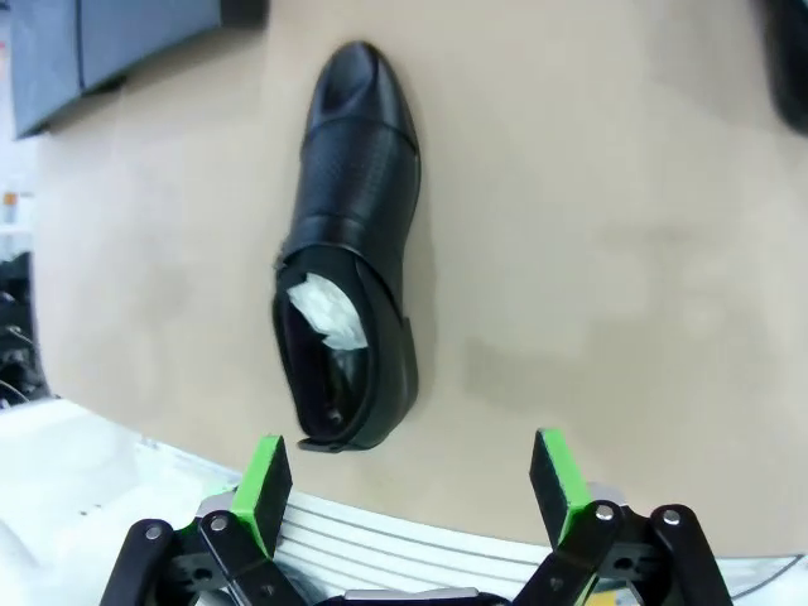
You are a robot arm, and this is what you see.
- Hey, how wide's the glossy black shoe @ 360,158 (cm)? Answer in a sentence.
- The physical width of the glossy black shoe @ 360,158 comes out to 7.2cm.
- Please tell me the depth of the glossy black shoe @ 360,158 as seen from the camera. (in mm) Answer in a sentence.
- The range from the camera to the glossy black shoe @ 360,158 is 266mm.
